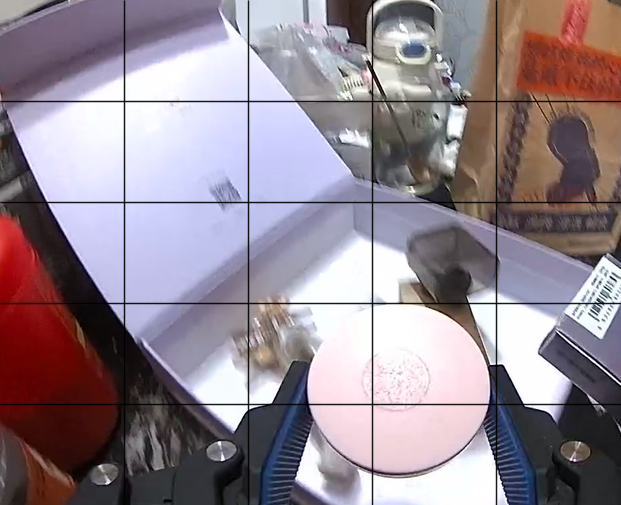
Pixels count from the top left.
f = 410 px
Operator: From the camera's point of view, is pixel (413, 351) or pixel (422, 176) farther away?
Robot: Pixel (422, 176)
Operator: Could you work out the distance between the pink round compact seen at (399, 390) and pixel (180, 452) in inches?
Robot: Around 7.8 inches
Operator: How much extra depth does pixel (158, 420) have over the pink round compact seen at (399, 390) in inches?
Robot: Around 6.1 inches
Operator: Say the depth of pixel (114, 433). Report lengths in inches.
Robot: Around 9.7 inches
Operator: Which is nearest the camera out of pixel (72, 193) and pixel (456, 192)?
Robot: Pixel (72, 193)
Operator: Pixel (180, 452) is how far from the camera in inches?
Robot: Around 9.2 inches
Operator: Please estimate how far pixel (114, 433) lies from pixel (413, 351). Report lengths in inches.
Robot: Around 9.6 inches
